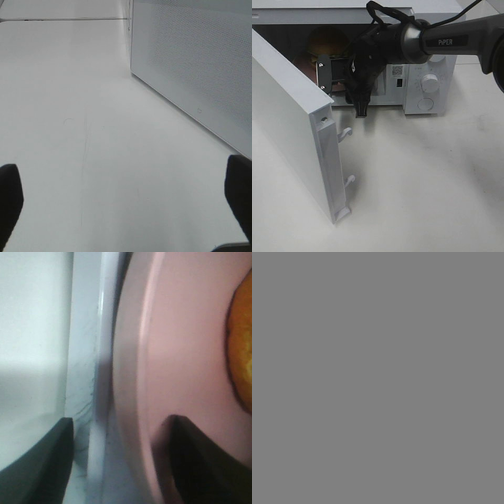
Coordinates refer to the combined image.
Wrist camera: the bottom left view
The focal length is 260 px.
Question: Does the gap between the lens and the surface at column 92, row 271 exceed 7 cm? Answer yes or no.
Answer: Yes.

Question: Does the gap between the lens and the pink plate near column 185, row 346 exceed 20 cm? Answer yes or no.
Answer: No.

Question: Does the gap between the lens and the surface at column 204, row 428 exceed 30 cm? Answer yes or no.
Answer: No.

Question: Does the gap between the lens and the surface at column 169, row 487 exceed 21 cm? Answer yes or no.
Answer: No.

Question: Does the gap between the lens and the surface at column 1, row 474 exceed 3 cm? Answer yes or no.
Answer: Yes.

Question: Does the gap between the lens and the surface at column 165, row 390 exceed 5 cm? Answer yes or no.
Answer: Yes.

